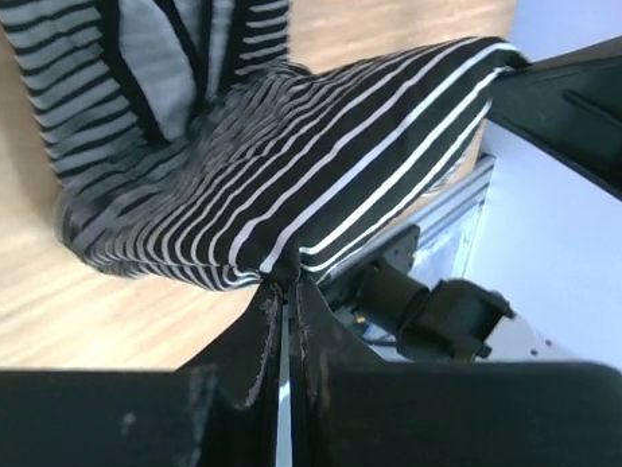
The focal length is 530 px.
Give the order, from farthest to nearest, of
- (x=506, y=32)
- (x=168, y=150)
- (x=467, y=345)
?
(x=506, y=32)
(x=467, y=345)
(x=168, y=150)

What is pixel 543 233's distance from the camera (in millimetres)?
761

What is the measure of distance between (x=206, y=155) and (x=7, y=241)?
0.108m

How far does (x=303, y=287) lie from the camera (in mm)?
120

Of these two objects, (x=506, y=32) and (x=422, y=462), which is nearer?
(x=422, y=462)

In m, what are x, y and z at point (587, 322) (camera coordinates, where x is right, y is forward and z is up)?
(0.395, 0.764, -0.126)

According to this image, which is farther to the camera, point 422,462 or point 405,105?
point 405,105

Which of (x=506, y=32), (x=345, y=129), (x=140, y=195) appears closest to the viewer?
(x=345, y=129)

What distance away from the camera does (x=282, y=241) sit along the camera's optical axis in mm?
153

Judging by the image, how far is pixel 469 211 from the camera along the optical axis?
2.496ft

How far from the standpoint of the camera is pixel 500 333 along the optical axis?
0.482 meters

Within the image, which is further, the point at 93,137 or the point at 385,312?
the point at 385,312

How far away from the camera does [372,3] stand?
0.387 meters

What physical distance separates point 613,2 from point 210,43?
1.703ft

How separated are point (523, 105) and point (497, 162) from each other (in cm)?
58.0

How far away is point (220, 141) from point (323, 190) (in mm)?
90

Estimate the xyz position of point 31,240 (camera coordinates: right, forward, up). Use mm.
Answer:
(-140, 261, -3)

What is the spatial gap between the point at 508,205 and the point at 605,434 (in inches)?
31.47

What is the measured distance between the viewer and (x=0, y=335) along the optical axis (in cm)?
27.2

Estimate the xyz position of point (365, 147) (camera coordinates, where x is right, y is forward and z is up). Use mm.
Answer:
(18, 171, 28)

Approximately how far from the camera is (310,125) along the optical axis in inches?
7.43

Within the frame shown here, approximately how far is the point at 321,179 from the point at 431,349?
35.9 centimetres

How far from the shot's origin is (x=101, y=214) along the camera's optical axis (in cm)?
24.2
